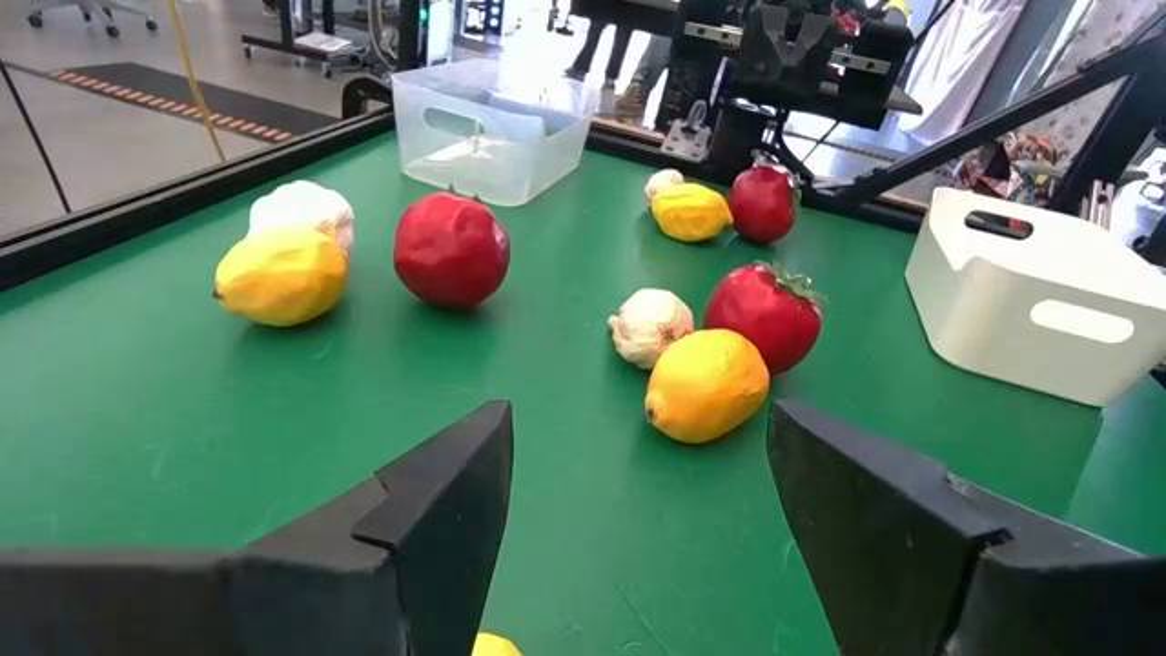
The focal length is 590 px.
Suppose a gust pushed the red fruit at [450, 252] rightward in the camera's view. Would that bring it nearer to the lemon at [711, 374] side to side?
Yes.

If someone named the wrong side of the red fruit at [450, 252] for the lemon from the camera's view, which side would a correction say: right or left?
Right.

